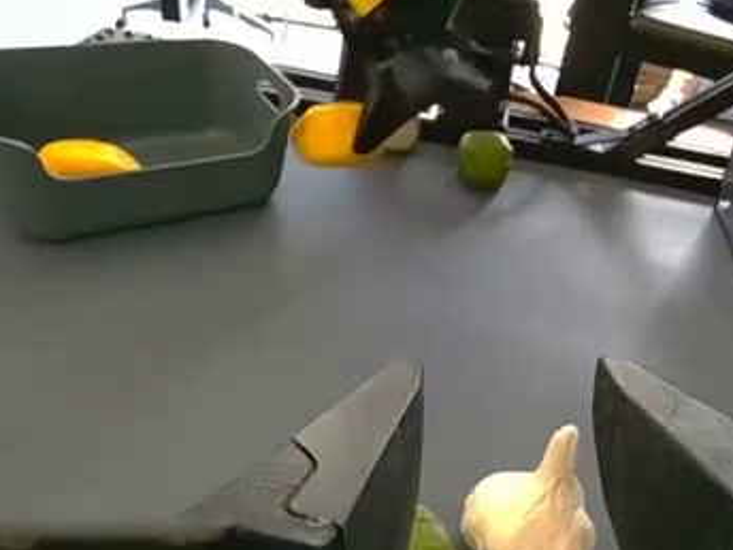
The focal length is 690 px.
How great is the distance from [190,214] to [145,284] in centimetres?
7.4

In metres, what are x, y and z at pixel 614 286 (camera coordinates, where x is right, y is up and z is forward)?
(0.182, -0.009, 0.488)

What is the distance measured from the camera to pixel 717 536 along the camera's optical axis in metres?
0.063

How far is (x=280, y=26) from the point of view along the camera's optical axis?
120.82 inches

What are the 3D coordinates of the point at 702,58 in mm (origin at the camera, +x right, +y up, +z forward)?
(456, 295, 888)

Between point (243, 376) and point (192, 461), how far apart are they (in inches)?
2.40

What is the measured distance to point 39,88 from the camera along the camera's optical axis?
1.764 ft

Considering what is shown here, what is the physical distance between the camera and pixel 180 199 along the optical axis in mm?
483

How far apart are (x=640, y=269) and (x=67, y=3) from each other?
145.45 inches

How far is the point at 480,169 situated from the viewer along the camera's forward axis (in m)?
0.572

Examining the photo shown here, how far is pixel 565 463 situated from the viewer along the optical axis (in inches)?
11.03

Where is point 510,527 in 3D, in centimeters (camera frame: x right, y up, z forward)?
(6.1, -10.6, 28.4)

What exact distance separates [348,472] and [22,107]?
54.9 cm

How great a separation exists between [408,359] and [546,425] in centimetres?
8.9

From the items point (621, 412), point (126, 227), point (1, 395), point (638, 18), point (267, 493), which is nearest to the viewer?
point (267, 493)

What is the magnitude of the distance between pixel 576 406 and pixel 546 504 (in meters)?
0.117

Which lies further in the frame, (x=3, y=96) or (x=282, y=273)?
(x=3, y=96)

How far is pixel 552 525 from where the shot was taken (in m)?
0.280

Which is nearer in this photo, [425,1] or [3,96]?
[425,1]

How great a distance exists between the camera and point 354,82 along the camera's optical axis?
49.2 cm

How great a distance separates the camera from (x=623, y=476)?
0.087m

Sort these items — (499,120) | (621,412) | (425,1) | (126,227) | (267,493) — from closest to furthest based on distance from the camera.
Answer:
1. (267,493)
2. (621,412)
3. (425,1)
4. (126,227)
5. (499,120)
